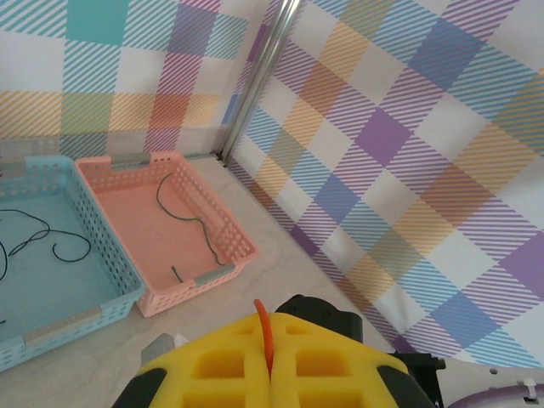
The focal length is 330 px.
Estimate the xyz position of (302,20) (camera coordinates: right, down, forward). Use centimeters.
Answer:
(7.7, -40.2, 72.4)

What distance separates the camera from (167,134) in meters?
0.770

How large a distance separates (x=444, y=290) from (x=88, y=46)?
2.523ft

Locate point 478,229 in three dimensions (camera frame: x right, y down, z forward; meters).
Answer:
(0.379, 0.043, 0.591)

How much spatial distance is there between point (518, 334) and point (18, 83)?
920 mm

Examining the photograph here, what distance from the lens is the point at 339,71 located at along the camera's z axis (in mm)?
696

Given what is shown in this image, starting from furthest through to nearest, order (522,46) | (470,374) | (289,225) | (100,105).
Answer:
1. (289,225)
2. (100,105)
3. (522,46)
4. (470,374)

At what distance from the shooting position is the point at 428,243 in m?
0.655

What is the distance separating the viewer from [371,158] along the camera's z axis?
0.693 metres

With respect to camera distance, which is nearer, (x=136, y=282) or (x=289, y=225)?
(x=136, y=282)

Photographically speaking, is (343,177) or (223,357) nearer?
(223,357)

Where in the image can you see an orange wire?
[264,325]

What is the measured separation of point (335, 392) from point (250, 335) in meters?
0.025

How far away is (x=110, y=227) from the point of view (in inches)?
19.31

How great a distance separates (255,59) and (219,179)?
298mm

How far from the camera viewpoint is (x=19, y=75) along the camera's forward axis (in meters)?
0.485

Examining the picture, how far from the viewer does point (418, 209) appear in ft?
2.144

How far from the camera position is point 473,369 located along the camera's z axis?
0.266 m
